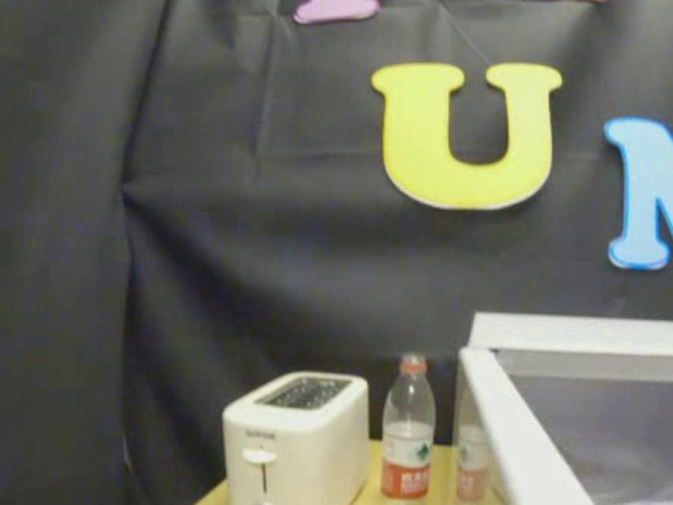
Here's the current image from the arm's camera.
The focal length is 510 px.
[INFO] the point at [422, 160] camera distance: 889 millimeters
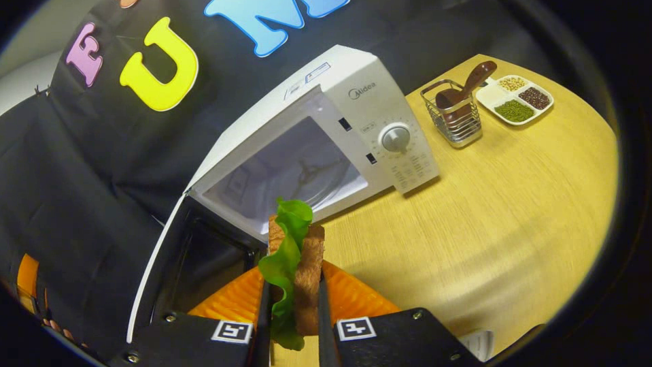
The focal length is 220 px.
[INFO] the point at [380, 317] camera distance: 70 millimeters
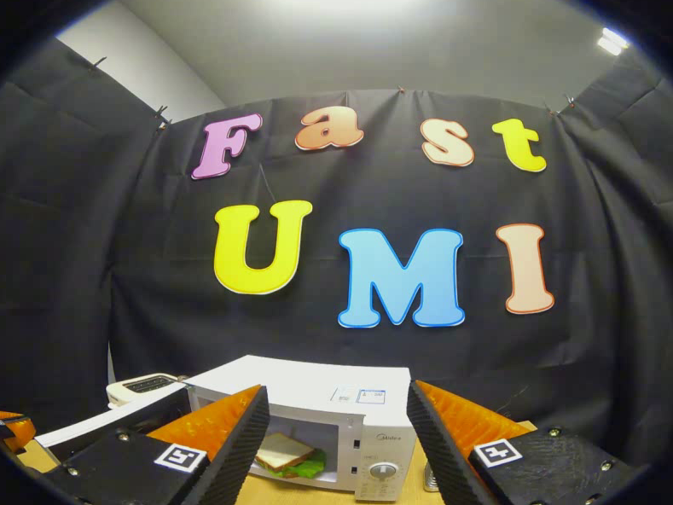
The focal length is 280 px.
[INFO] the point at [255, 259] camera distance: 777 millimeters
